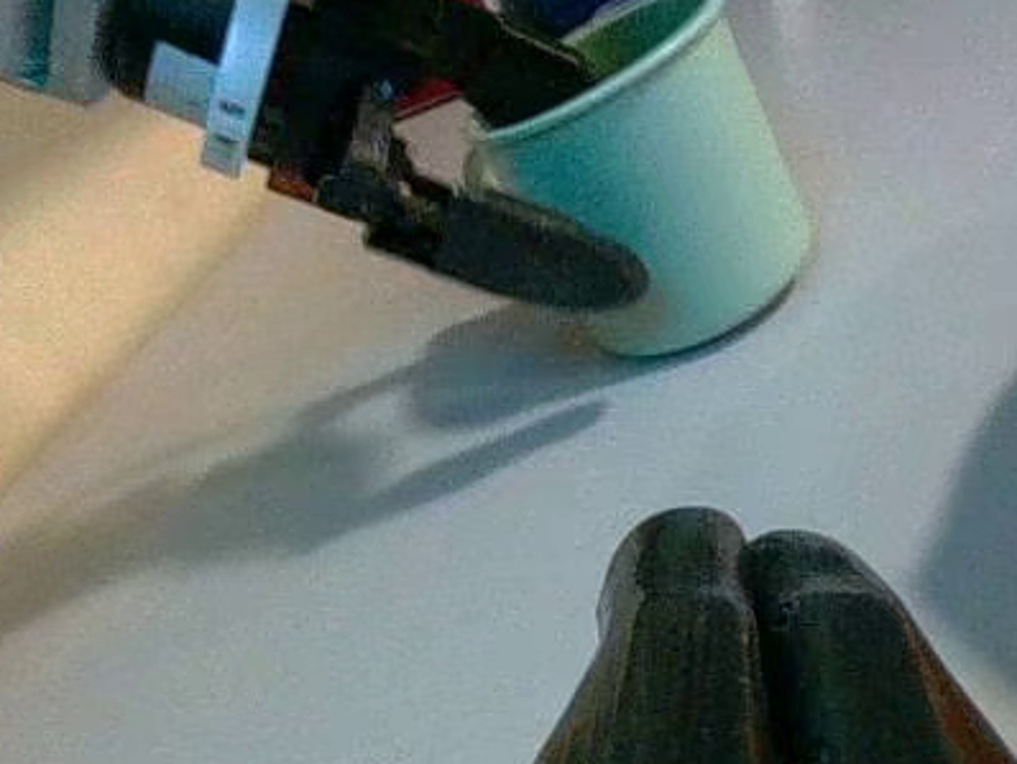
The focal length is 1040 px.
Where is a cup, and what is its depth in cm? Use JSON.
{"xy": [665, 162], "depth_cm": 27.0}
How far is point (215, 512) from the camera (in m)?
0.341
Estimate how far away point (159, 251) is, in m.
0.586
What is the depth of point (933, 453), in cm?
22.4
